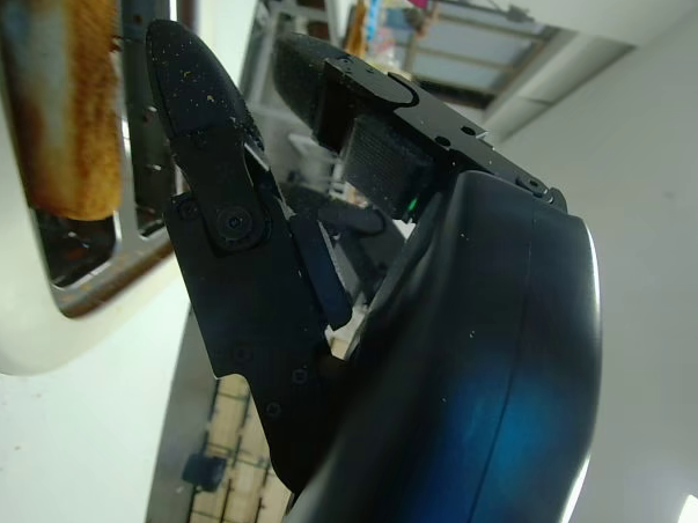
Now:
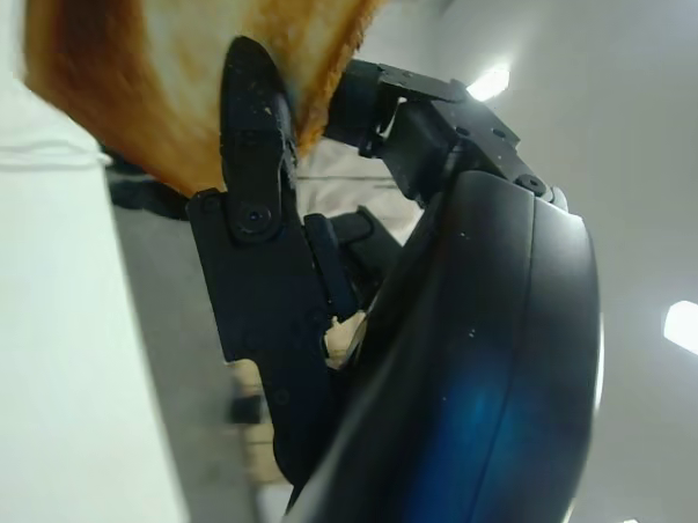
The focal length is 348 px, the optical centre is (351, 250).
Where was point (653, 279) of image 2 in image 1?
[671, 462]
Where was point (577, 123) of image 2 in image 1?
[614, 278]
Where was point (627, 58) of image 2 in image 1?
[674, 233]
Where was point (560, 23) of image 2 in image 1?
[612, 185]
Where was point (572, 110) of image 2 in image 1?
[612, 265]
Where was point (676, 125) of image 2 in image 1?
out of view
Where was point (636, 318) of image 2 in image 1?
[646, 501]
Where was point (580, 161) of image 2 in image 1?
[613, 316]
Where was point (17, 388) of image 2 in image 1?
[76, 409]
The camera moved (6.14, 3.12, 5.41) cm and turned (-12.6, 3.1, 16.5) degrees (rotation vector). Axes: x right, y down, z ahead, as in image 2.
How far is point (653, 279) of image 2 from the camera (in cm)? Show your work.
Same point in image 1: (671, 462)
Lens distortion: too large to triangulate
Depth by eye: about 197.1 cm
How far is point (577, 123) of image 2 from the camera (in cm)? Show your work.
Same point in image 1: (614, 278)
Lens distortion: small
Without the rotation = (614, 278) rotated by (12.6, -3.1, -16.5) degrees = (579, 130)
Disparity in y = 130 - 123 = 7 px, too small to triangulate
Depth by eye: about 239.0 cm
